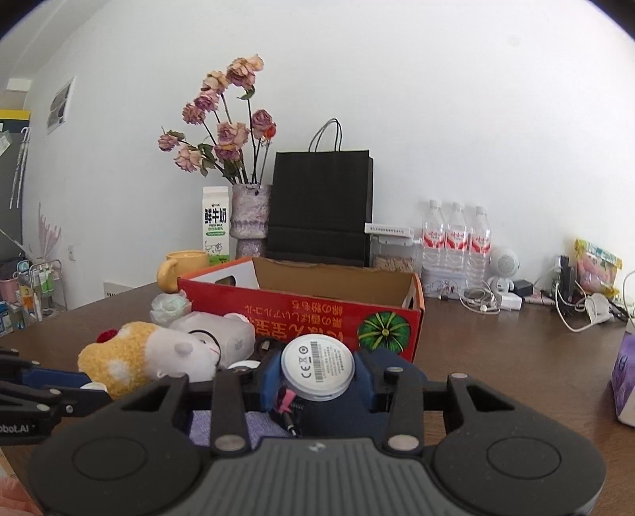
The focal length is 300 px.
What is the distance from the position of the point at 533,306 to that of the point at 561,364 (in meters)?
0.345

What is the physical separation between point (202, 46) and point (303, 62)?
0.476 metres

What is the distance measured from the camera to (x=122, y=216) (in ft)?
3.465

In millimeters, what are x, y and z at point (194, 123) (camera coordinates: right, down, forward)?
(-342, -454, 676)

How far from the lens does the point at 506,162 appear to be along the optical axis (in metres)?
0.625

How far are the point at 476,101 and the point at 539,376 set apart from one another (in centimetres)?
72.0

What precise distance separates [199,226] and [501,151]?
96.9cm

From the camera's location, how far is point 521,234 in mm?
653

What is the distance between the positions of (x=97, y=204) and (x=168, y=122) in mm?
597

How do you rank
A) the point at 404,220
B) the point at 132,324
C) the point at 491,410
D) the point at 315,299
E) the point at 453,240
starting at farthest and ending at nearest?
the point at 404,220 > the point at 453,240 > the point at 315,299 > the point at 132,324 > the point at 491,410

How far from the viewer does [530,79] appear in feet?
1.732

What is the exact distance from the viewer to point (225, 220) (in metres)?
0.736

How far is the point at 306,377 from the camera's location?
0.132 m

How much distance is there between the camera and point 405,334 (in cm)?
31.1

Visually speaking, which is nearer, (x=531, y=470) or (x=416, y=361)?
(x=531, y=470)

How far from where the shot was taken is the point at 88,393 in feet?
0.437

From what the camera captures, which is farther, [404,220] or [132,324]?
[404,220]

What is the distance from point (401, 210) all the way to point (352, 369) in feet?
2.248

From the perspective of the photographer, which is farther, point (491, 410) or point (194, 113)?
point (194, 113)

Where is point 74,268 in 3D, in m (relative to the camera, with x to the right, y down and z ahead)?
(-1.410, -0.109, 1.271)

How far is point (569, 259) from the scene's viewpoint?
608 mm

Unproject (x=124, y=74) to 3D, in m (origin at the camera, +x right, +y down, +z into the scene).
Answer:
(-0.951, -1.044, 0.923)

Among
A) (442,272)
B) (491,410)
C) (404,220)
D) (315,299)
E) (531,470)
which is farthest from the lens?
(404,220)
